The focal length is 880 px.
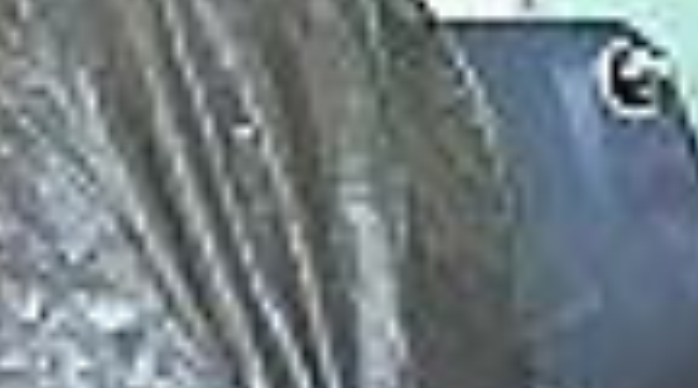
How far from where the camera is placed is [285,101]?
0.15 m

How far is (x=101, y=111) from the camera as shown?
0.14 meters

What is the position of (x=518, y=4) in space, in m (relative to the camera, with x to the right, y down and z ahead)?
(0.178, -0.204, 1.049)

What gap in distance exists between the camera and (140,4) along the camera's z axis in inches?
6.07

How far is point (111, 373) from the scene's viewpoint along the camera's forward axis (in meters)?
0.12

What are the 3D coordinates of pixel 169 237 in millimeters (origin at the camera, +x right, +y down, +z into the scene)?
(-27, 7, 133)

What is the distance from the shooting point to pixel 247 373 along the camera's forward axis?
125 millimetres

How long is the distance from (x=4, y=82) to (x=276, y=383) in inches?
2.72

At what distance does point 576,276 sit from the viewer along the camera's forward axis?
0.59 m

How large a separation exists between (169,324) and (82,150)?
0.111 ft

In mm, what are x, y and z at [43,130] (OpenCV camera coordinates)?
(-50, -11, 140)

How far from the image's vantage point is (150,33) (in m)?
0.15

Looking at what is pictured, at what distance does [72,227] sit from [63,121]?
2.0cm

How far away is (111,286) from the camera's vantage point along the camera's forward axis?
128 millimetres

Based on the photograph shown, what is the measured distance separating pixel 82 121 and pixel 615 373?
502 millimetres

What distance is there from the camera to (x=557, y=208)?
0.61 meters

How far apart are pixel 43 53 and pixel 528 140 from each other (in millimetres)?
500

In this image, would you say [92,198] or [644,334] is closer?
[92,198]
